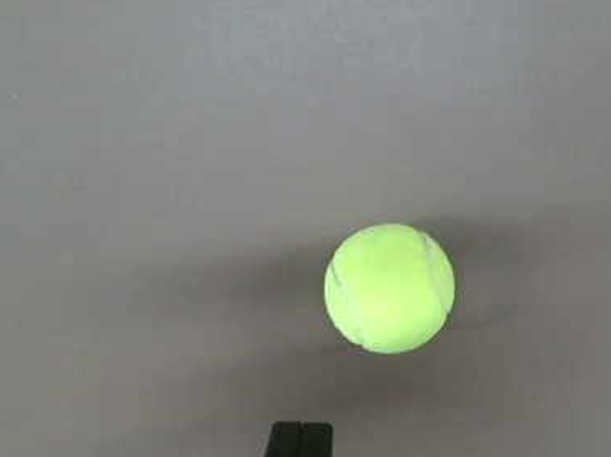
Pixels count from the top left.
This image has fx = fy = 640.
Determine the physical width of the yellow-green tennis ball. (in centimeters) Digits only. 6.2
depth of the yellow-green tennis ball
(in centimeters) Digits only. 29.4
